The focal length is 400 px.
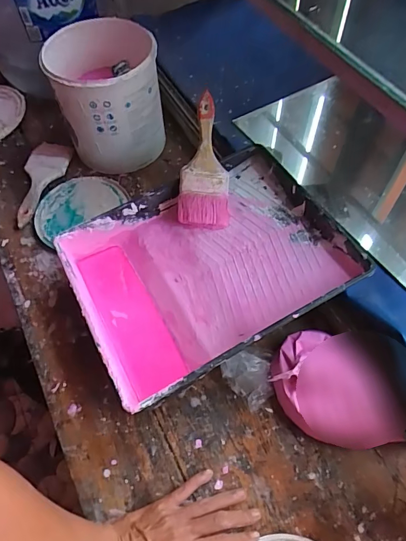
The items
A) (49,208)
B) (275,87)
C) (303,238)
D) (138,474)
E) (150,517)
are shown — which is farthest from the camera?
(275,87)

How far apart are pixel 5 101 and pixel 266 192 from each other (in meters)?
0.61

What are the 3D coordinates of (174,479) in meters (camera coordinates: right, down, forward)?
(-0.033, 0.248, 0.469)

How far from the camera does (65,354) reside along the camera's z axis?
555 mm

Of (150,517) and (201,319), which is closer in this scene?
(150,517)

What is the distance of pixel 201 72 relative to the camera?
2.734 feet

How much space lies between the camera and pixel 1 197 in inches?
28.02

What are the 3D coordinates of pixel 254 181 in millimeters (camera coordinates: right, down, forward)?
(81, -141, 630)

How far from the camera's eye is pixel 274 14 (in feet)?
2.64

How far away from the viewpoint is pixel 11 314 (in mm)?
1356

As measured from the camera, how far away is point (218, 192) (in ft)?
1.95

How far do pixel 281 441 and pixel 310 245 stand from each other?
0.26 metres

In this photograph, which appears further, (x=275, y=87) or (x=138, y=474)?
(x=275, y=87)

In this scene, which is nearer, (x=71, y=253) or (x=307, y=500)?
(x=307, y=500)

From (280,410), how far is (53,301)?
0.37 m

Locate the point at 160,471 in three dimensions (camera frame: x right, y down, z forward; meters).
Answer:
(-0.051, 0.241, 0.474)

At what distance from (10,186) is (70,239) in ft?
0.83

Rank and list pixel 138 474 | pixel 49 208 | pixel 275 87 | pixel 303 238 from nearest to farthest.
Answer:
1. pixel 138 474
2. pixel 303 238
3. pixel 49 208
4. pixel 275 87

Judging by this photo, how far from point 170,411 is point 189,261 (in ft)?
0.68

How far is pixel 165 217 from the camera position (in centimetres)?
62.0

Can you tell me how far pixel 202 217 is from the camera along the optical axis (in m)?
0.59

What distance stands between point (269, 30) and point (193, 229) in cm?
51.8

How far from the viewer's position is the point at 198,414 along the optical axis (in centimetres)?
50.8
